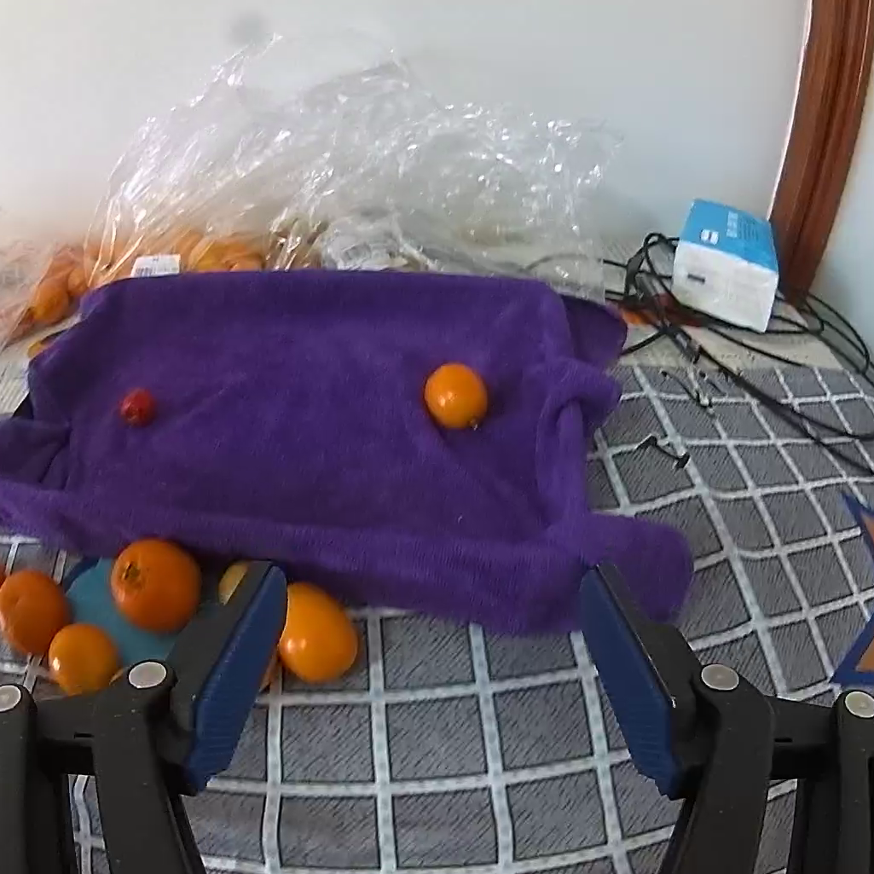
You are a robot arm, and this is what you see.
**Which one is less deep in the scene, the purple towel at pixel [292, 442] or the blue-white tissue pack at pixel [723, 261]?
A: the purple towel B: the blue-white tissue pack**
A: the purple towel

**4.5 centimetres wide hole, the small orange at pixel [458, 399] pass or not
A: No B: Yes**
B: Yes

**Which object lies further away from the lens, the small orange at pixel [458, 399] or the orange fruit at pixel [155, 580]?
A: the small orange B: the orange fruit**
A: the small orange

